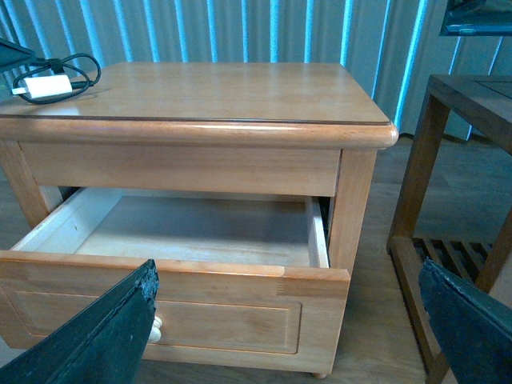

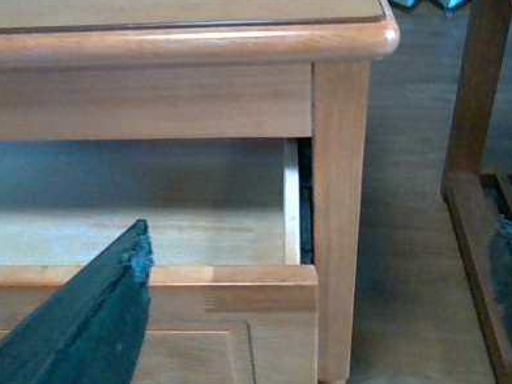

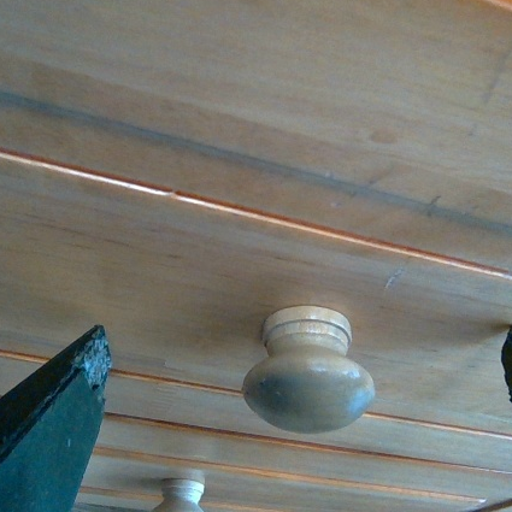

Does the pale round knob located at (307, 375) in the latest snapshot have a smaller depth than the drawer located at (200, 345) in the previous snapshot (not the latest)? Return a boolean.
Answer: True
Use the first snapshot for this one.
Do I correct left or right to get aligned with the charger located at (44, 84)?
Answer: left
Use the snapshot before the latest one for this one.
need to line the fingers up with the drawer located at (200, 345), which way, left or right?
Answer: left
